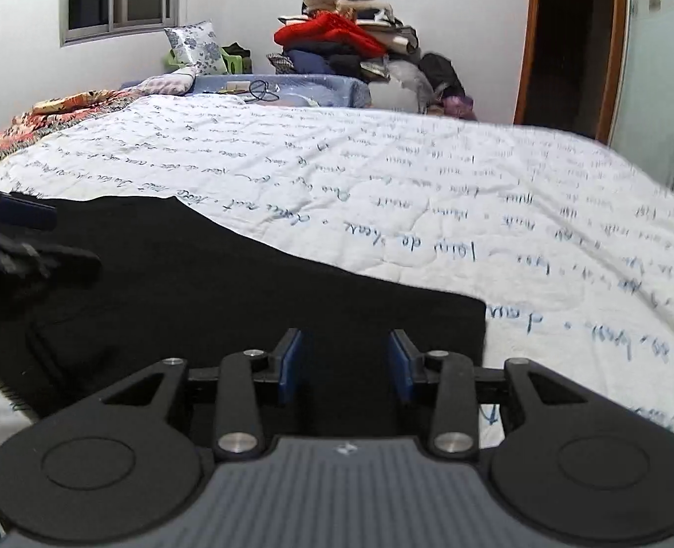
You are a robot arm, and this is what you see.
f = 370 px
- Give me the direct distance from the surface at (x=238, y=192) to the surface at (x=413, y=54). In m, please.
- 2.488 m.
- Camera-to-surface at (x=369, y=60) range (m)?
- 2.068 m.
- Depth of the surface at (x=238, y=192) from the viewer (m)?
- 0.374 m.
- whats closer to the camera the surface at (x=483, y=480) or the surface at (x=474, y=115)
- The surface at (x=483, y=480).
- I want the one farther from the camera, the surface at (x=413, y=54) or the surface at (x=517, y=139).
- The surface at (x=413, y=54).
